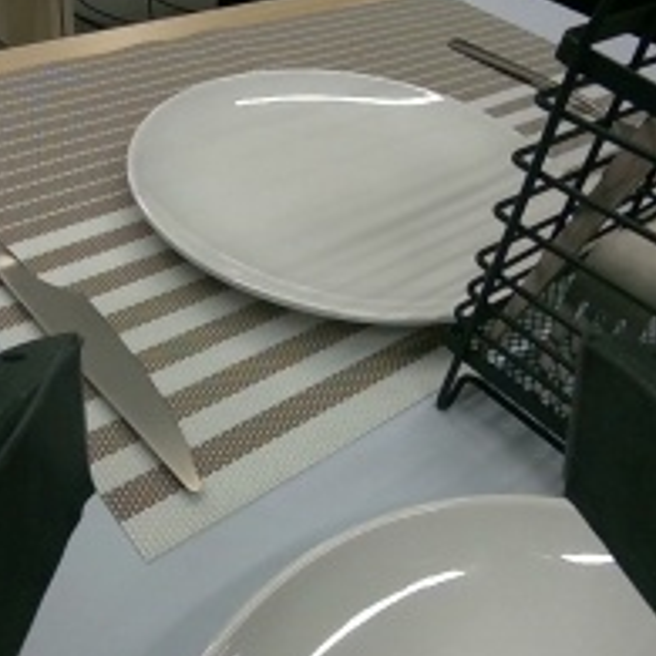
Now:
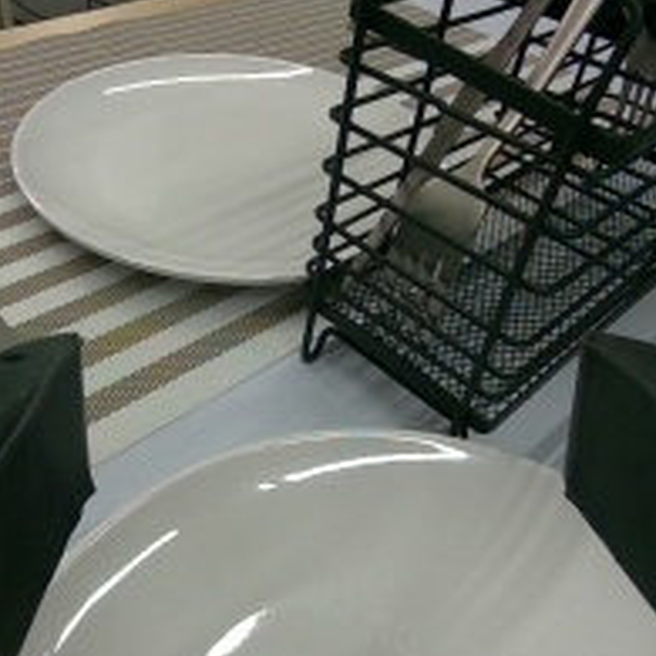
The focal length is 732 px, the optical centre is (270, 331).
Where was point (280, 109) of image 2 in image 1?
[392, 131]
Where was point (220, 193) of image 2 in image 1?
[338, 219]
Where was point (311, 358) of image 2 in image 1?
[445, 405]
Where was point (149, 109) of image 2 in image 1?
[259, 125]
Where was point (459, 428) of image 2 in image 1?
hidden
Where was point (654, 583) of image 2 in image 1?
on the gripper
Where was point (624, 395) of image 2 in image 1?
on the gripper
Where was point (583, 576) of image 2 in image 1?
out of view
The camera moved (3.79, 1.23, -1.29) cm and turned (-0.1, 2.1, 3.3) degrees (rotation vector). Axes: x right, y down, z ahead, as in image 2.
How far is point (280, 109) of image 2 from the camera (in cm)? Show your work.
Match in image 1: (392, 131)
Lens distortion: small
With the camera's turn undone = (392, 131) rotated by (0.1, -2.1, -3.3) degrees = (353, 125)
Shift in x = 353 - 280 = 73 px
Pixels from centre = 353 - 270 = 83 px
Depth = (focal length * move right - pixels from centre * move ahead) / shift = (732 * 3.79 - 83 * (-1.29)) / 73 = (2774.28 - (-107.07)) / 73 = 2881.35 / 73 = 39.5 cm
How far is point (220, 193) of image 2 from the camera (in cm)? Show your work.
Match in image 1: (338, 219)
Lens distortion: small
With the camera's turn undone = (338, 219) rotated by (0.1, -2.1, -3.3) degrees = (304, 215)
Shift in x = 304 - 220 = 84 px
Pixels from centre = 304 - 270 = 34 px
Depth = (focal length * move right - pixels from centre * move ahead) / shift = (732 * 3.79 - 34 * (-1.29)) / 84 = (2774.28 - (-43.86)) / 84 = 2818.14 / 84 = 33.5 cm
